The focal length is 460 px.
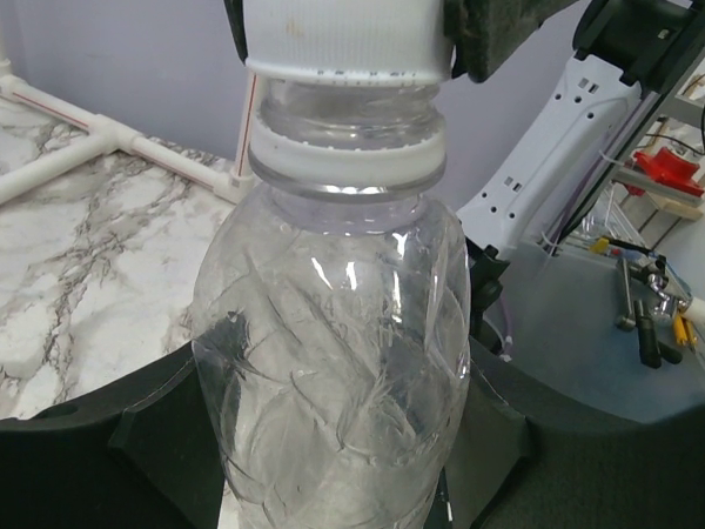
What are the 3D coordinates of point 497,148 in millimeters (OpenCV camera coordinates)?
(231, -184, 730)

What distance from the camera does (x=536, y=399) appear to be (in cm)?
8.1

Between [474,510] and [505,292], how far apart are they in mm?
618

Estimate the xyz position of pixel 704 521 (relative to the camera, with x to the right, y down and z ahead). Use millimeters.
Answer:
(28, 20, 36)

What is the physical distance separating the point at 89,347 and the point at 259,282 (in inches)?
16.53

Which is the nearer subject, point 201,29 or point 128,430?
point 128,430

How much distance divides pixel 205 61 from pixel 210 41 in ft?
0.100

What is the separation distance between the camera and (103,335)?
0.434 metres

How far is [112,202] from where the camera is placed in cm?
56.9

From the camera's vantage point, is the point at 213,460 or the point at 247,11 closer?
the point at 247,11

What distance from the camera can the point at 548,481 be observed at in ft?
0.186

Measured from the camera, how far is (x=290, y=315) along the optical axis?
0.236 feet

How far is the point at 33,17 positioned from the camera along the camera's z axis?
65.1 cm

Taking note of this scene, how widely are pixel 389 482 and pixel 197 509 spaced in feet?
0.164

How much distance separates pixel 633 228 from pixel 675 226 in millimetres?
2093

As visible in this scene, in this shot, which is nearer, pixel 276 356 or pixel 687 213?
pixel 276 356

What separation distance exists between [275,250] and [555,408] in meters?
0.053

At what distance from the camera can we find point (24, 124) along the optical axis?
0.630 m

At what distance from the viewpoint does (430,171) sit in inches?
2.80

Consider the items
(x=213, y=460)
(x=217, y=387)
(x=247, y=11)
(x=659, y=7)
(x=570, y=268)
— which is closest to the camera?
(x=247, y=11)

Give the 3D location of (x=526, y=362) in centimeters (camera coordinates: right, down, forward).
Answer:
(22.1, 12.4, 57.9)

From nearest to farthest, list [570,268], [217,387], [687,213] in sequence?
[217,387] → [570,268] → [687,213]

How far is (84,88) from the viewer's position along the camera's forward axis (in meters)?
0.712
